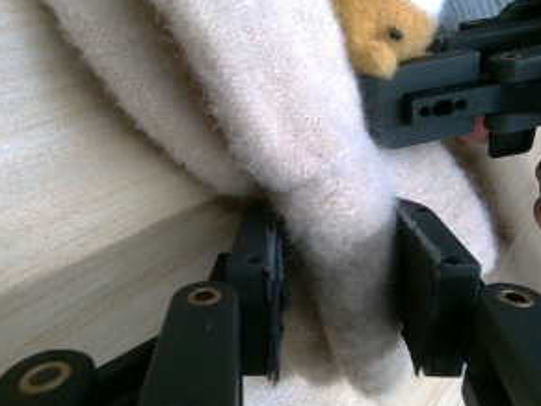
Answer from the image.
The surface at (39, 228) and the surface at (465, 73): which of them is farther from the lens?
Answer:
the surface at (465, 73)
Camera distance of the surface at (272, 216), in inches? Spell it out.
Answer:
three inches
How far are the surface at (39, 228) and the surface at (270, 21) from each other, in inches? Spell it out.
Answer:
two inches
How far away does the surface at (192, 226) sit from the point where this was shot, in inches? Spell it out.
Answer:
four inches
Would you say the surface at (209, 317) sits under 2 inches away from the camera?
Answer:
no
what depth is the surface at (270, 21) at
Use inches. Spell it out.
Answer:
three inches
